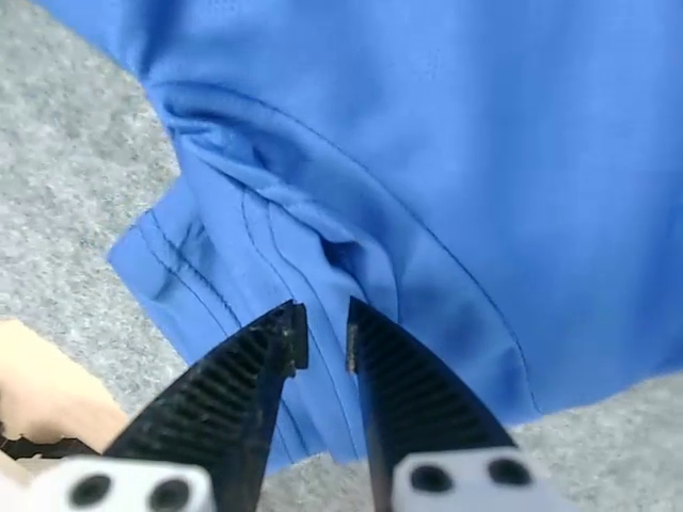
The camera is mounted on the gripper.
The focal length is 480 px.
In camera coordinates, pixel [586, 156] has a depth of 11.6 centimetres.
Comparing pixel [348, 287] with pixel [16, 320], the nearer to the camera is pixel [348, 287].
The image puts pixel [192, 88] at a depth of 11.8 centimetres.
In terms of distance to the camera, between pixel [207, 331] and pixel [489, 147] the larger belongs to pixel [207, 331].
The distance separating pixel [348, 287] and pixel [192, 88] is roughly 6.5 centimetres.
